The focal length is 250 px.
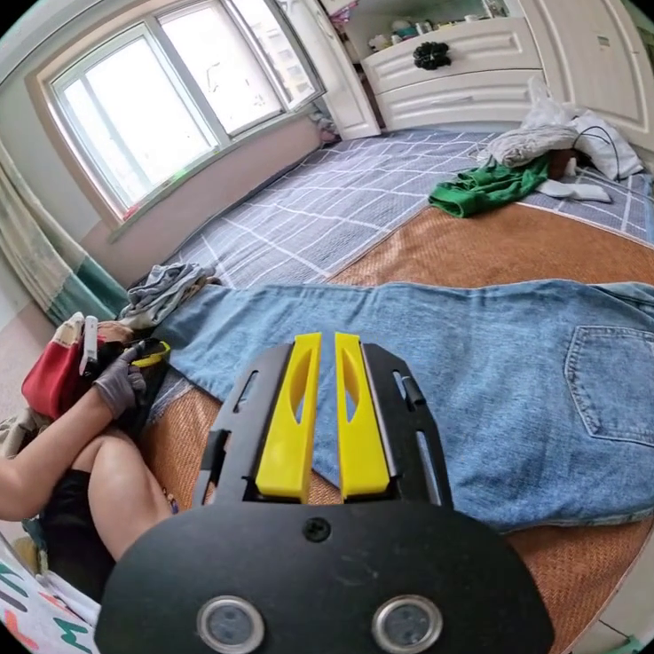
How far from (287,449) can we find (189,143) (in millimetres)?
2466

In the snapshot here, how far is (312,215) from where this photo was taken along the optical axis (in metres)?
0.901

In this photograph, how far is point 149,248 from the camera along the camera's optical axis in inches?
59.17

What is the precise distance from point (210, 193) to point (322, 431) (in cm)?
190.6

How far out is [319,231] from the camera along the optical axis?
2.532 feet

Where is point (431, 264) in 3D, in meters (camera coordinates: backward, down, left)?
(-0.451, -0.122, -0.202)

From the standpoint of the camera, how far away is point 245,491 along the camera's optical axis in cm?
5.5

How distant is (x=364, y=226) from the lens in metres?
0.668

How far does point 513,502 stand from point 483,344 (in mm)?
193

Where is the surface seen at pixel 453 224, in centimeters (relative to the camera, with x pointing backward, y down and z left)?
(-50.5, -24.1, -28.9)

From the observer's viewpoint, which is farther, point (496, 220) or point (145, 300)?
point (145, 300)

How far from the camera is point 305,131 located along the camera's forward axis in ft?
5.741

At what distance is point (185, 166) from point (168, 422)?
2.031 m

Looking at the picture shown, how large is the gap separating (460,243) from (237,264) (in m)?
0.725

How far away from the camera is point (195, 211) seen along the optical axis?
1.584 metres

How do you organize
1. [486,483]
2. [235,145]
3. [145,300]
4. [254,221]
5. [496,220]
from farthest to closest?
[235,145], [254,221], [145,300], [496,220], [486,483]

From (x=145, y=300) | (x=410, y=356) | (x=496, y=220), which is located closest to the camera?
(x=410, y=356)

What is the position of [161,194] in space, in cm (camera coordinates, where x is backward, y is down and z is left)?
(-141.7, -94.2, 116.9)

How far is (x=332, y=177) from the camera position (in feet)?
3.906

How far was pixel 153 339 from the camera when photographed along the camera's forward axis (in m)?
0.576

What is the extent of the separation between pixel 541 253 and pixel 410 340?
32.3 centimetres

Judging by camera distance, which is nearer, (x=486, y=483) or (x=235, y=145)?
(x=486, y=483)

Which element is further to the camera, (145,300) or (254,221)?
(254,221)
